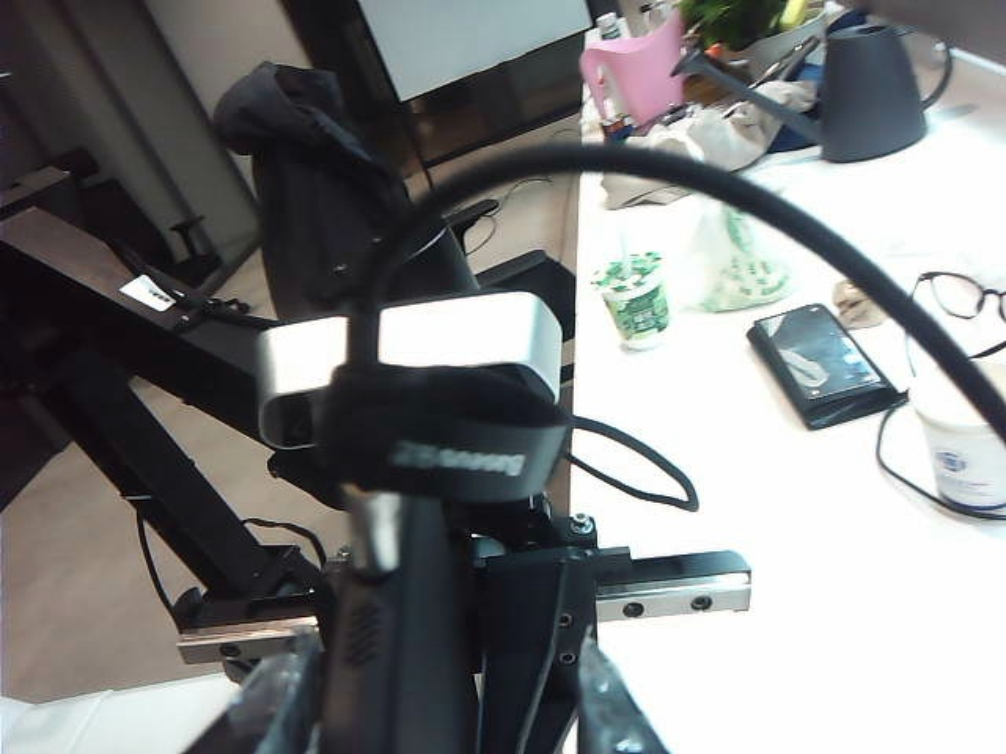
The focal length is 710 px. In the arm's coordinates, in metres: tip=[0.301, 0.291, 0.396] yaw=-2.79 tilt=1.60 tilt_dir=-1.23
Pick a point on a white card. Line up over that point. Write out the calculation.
White card: at (142, 289)
Going straight down, the gripper lands: below the image
Error right in the image ≈ -0.175 m
Error up in the image ≈ 0.242 m
Image right, in the arm's axes = (cos(yaw), sin(yaw)) = (cos(-2.79), sin(-2.79)) = (-0.939, -0.344)
Image up, in the arm's axes = (-sin(yaw), cos(yaw)) = (0.344, -0.939)
Move = error right · image right + error up · image up = -0.175 · (-0.939, -0.344) + 0.242 · (0.344, -0.939) = (0.248, -0.167) m
Target = tip + move = (0.301, 0.291) + (0.248, -0.167) = (0.549, 0.124) m
Distance to move = √(0.248² + (-0.167)²) = 0.299 m
Lined up before the move (within 0.02 m)? 0.299 ≥ 0.02, so no
